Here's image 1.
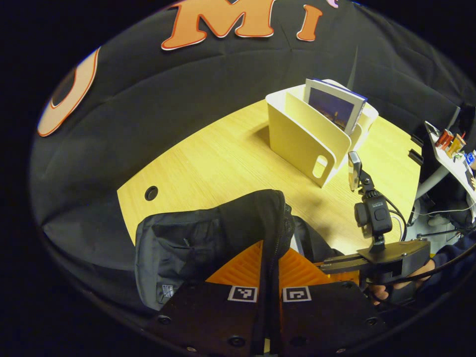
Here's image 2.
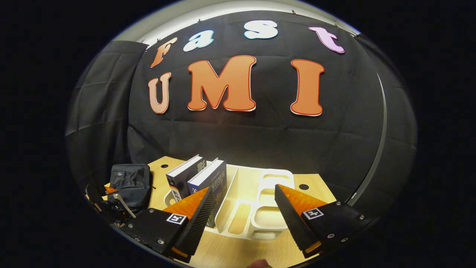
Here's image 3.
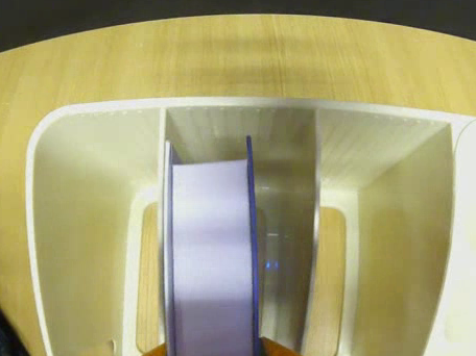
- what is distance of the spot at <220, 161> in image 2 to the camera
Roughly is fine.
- Around 0.34 meters.
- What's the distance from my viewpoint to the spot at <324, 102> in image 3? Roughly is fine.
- Around 0.16 meters.
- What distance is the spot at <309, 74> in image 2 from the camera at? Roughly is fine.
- Around 0.39 meters.
